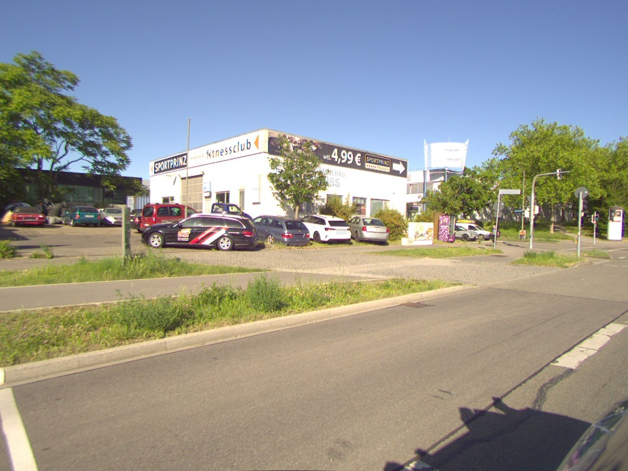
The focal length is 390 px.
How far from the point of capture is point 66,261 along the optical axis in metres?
10.4

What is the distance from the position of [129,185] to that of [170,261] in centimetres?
3911

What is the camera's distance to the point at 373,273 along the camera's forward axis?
11572 mm

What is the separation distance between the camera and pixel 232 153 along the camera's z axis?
25218mm

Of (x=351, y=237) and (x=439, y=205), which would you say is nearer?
(x=351, y=237)

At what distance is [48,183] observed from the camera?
134 ft

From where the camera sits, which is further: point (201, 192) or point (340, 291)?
point (201, 192)

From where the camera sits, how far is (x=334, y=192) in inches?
970

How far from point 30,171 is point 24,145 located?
381 cm

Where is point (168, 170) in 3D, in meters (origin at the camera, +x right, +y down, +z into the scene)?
(-12.47, -5.39, 32.79)

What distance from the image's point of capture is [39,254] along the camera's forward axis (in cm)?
1115

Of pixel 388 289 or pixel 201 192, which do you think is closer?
pixel 388 289

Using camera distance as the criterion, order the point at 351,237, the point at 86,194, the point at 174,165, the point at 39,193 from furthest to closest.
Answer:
1. the point at 86,194
2. the point at 39,193
3. the point at 174,165
4. the point at 351,237

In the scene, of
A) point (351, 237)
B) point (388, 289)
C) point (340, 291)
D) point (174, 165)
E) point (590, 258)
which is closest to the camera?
point (340, 291)

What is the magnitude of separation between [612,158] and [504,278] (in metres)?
59.6

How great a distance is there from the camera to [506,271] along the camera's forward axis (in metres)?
13.9

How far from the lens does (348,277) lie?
32.9 feet

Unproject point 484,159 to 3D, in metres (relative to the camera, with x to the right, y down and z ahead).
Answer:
(27.13, -11.74, 63.96)

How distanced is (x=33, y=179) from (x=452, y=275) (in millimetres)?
37182

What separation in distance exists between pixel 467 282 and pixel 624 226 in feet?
164

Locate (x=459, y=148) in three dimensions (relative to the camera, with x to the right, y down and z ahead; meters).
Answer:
(23.77, -13.79, 65.42)

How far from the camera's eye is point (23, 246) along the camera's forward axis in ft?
44.2

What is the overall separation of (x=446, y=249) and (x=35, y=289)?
18.2 meters
